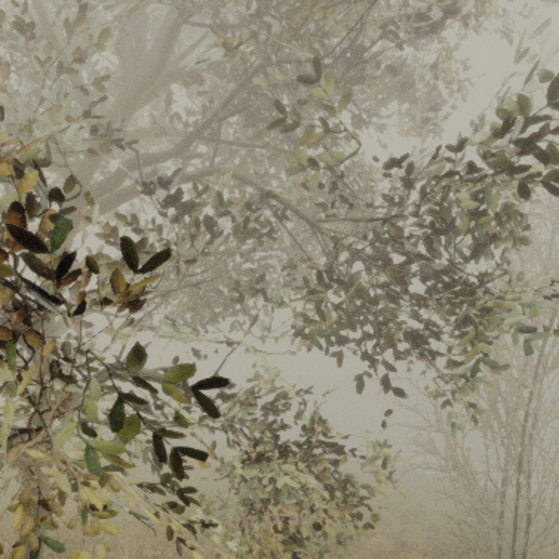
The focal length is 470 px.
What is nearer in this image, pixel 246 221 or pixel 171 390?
pixel 171 390

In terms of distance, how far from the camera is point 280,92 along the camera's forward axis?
6.41m

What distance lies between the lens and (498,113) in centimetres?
348

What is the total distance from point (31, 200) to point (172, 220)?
8.41 feet

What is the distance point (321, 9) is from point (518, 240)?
114 inches

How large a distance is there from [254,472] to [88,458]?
12.8 ft

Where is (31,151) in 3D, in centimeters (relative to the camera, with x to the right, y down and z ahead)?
(-178, -88, 344)

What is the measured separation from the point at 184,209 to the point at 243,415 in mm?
2430

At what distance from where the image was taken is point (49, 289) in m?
3.41

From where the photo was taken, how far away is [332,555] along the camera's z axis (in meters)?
10.6

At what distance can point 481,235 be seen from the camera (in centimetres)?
418

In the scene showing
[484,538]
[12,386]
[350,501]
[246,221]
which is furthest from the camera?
[484,538]

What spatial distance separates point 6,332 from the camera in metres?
2.18

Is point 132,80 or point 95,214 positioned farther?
point 132,80

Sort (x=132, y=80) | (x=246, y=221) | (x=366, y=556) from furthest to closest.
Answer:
(x=366, y=556) → (x=132, y=80) → (x=246, y=221)

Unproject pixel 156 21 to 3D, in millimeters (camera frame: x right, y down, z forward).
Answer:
(-2892, -5752, 11745)

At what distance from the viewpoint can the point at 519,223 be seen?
411cm

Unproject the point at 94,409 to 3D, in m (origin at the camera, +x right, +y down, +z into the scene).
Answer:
(-1.01, 0.72, 2.43)

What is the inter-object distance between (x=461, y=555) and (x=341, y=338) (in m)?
9.37

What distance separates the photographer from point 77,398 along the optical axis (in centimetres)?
504

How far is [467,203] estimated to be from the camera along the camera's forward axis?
4.29m

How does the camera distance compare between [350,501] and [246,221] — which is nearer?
[246,221]

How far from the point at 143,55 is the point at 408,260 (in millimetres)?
6682
